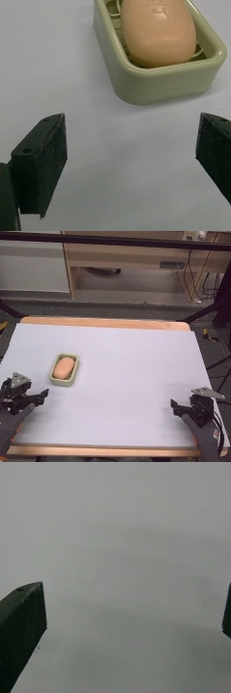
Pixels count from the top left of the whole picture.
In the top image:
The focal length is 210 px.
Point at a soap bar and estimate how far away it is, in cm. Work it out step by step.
Position in the image: (158, 29)
Endpoints: (122, 33), (194, 33)
Size in pixels = 194 - 122 = 72 px
Actual size ~ 5.4 cm
Depth = focal length * actual size / size in pixels = 210 * 5.4 / 72 = 15.8 cm
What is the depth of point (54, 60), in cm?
19.2
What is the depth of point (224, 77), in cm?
18.5
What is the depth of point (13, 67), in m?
0.187
